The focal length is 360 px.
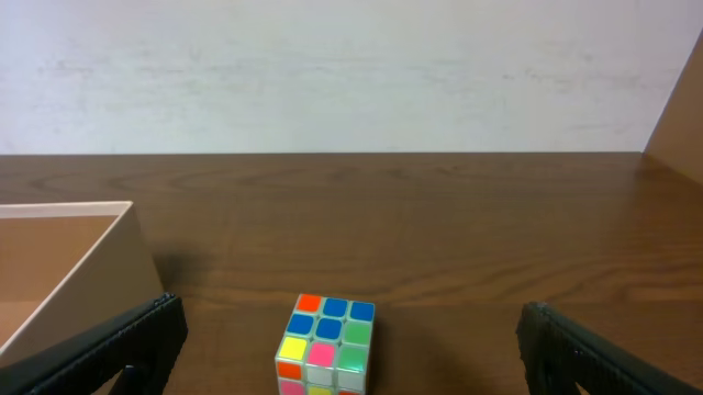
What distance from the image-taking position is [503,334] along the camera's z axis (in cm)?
29.5

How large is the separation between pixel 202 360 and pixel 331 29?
1.466ft

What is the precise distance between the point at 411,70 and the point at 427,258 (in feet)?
1.01

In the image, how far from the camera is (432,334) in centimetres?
29.6

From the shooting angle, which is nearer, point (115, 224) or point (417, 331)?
point (115, 224)

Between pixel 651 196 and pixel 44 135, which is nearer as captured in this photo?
pixel 651 196

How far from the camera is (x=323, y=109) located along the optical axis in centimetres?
57.1

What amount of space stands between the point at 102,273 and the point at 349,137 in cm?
42.4

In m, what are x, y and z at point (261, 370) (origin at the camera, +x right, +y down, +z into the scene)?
(-0.065, 0.131, 0.266)

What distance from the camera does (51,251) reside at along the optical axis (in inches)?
11.40

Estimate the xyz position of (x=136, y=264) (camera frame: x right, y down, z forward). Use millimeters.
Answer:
(-169, 55, 284)

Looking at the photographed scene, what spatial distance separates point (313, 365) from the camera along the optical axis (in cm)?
21.0

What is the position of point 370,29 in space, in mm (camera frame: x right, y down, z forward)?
(33, -241, 513)

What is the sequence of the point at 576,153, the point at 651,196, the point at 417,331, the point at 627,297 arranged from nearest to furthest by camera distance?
the point at 417,331, the point at 627,297, the point at 651,196, the point at 576,153

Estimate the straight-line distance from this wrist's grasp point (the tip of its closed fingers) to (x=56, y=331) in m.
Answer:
0.20

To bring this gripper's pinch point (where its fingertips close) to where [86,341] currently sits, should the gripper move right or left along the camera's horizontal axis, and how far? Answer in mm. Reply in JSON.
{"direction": "left", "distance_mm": 52}

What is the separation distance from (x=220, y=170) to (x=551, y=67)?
1.773 feet

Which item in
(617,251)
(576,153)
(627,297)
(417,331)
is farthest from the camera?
(576,153)

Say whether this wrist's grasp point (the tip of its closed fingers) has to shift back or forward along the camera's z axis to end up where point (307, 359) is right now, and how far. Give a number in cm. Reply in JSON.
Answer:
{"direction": "forward", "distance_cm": 11.8}

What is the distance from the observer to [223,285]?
34.2 centimetres

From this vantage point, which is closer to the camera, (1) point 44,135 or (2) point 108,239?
(2) point 108,239

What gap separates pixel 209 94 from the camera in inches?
21.85

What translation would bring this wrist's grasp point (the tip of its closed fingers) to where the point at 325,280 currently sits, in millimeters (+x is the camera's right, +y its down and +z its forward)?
(-22, 48, 254)

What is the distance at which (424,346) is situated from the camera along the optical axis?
0.28 meters

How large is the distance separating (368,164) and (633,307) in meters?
0.37

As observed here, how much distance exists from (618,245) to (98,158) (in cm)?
75.6

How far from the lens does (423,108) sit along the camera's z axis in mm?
576
